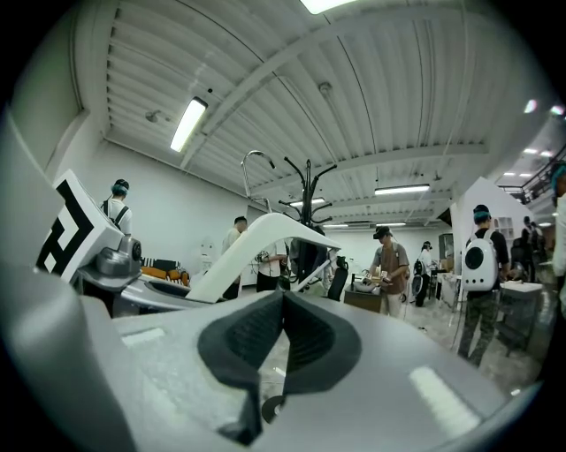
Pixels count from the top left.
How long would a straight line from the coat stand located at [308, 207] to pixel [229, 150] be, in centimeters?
~242.6 cm
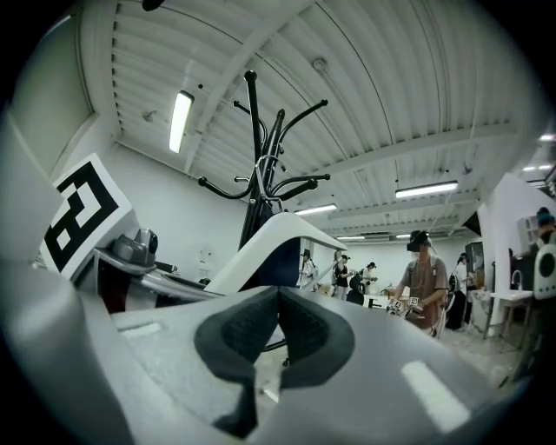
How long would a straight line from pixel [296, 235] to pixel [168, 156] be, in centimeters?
~357.3 cm
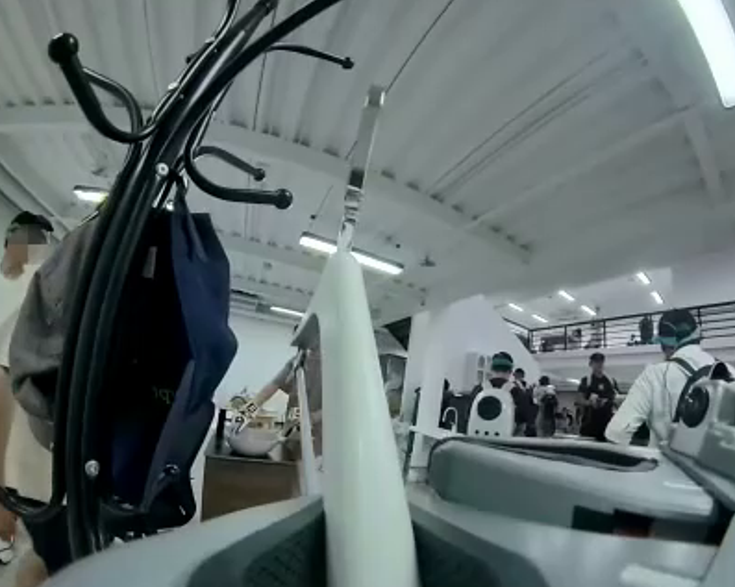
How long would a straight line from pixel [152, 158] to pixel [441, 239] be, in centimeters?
~316.5 cm
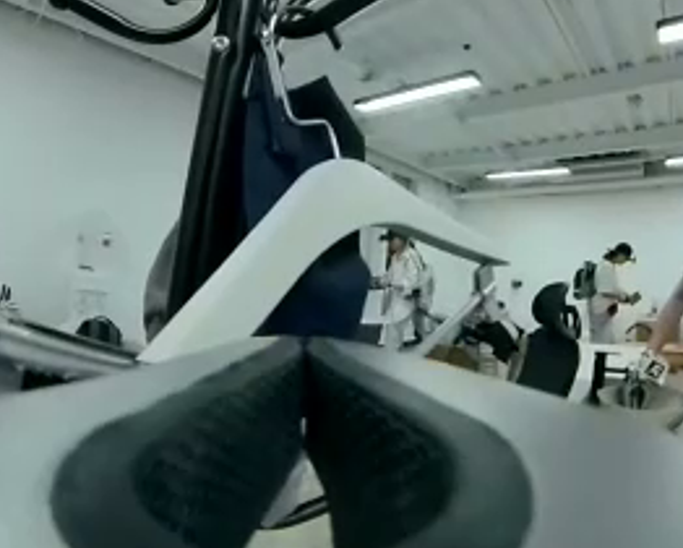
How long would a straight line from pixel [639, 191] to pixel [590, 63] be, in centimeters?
~188.6 cm
